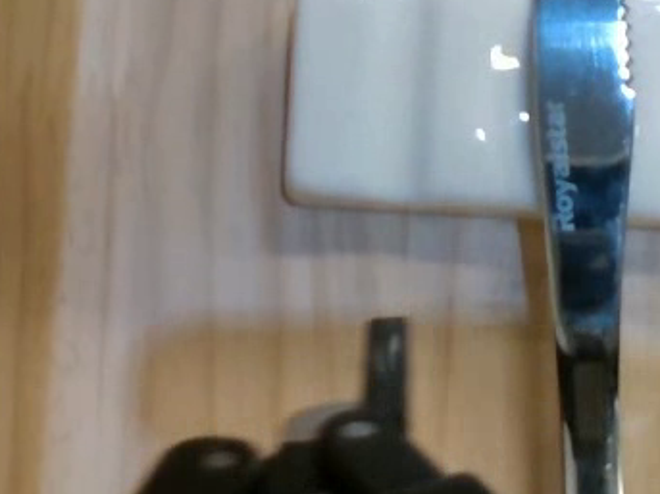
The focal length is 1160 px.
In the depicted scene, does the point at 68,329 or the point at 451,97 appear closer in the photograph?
the point at 451,97

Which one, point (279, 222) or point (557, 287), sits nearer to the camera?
point (557, 287)

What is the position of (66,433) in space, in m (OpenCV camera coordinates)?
(-0.054, 0.038, 0.246)

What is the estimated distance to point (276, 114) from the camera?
9.53 inches

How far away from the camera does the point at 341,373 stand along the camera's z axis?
0.785 ft

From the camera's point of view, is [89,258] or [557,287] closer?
[557,287]

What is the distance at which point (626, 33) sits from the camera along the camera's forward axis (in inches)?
8.37

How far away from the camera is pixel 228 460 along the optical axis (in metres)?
0.132

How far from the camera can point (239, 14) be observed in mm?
244

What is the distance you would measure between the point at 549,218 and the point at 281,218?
0.185 feet

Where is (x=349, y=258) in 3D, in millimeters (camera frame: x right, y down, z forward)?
(4, 2, 239)

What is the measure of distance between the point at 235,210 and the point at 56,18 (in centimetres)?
5.7

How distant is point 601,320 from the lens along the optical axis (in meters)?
0.221

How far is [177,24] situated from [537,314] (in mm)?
97

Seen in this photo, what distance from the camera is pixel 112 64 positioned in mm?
247

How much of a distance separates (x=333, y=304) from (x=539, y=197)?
48 mm

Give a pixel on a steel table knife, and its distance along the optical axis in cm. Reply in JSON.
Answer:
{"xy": [580, 95], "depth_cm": 21.3}

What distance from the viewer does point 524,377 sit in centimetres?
23.4
